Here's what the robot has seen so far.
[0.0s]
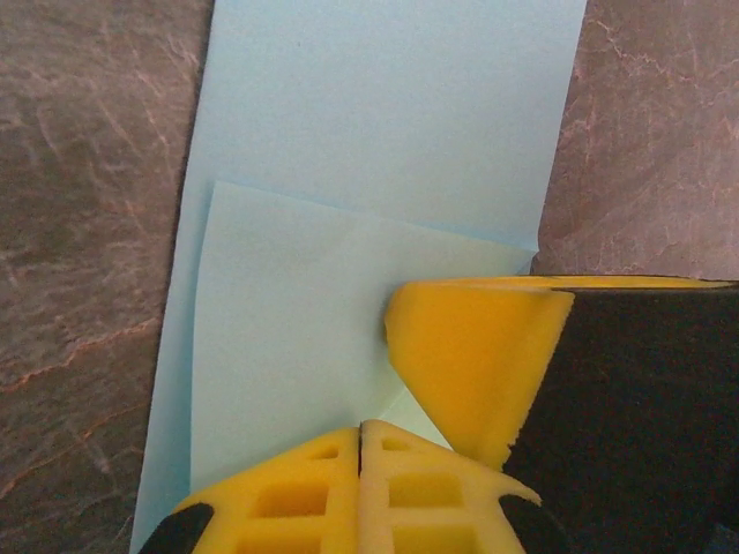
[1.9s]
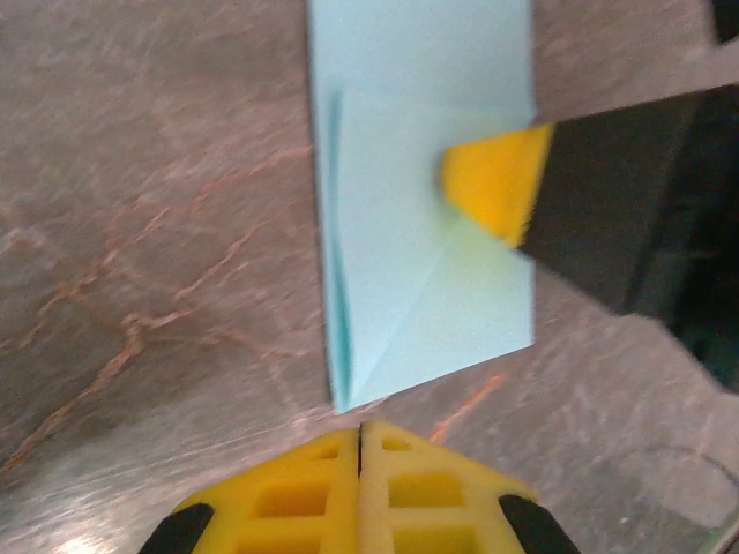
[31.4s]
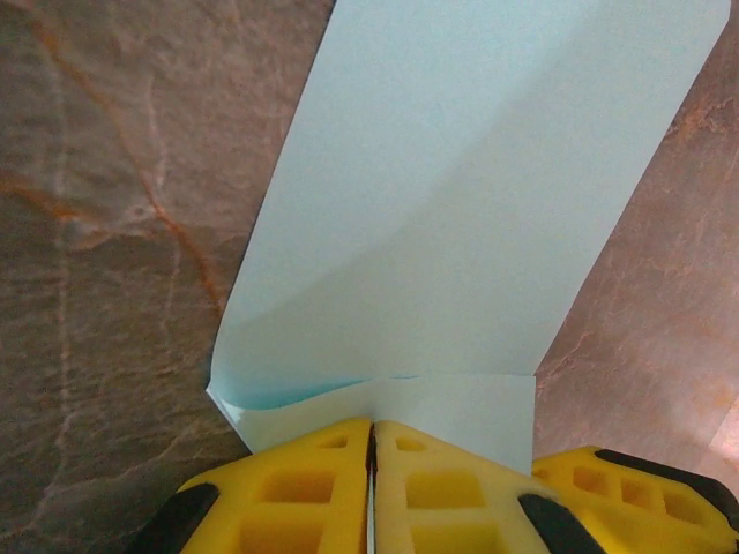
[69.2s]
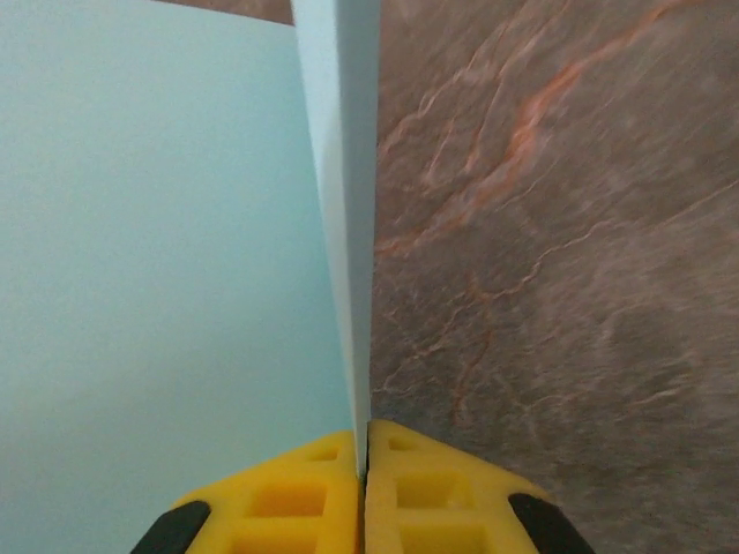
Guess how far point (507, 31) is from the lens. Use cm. The distance from the camera to point (507, 31) comes out to 14.6 centimeters.
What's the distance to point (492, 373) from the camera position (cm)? From where the picture was taken, point (492, 373) is about 13.2 centimeters away.
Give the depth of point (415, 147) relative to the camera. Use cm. From the viewpoint of this photo, point (415, 147) is 15.6 centimeters away.
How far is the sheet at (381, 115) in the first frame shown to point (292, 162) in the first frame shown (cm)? Going straight from the sheet at (381, 115) in the first frame shown to point (292, 162) in the first frame shown covers 2.2 centimeters.
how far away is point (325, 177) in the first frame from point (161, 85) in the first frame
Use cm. distance from point (161, 85) in the first frame to point (325, 177) in the first frame is roughly 3.2 centimeters
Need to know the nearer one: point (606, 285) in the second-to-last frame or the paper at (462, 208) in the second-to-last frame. In the depth comparison of point (606, 285) in the second-to-last frame and the paper at (462, 208) in the second-to-last frame, the closer one is the paper at (462, 208) in the second-to-last frame.
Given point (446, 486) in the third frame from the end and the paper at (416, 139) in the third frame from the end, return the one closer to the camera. Weighing point (446, 486) in the third frame from the end against the paper at (416, 139) in the third frame from the end for camera distance, the nearer is point (446, 486) in the third frame from the end.
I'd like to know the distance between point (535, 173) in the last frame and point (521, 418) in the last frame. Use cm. A string stretched from point (535, 173) in the last frame to point (521, 418) in the last frame would measure 7.1 centimeters.
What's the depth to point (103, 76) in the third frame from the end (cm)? The z-distance from the camera to point (103, 76) in the third frame from the end is 9.8 centimeters.
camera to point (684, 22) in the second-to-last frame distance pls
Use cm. The camera sees point (684, 22) in the second-to-last frame at a depth of 11.1 centimeters.
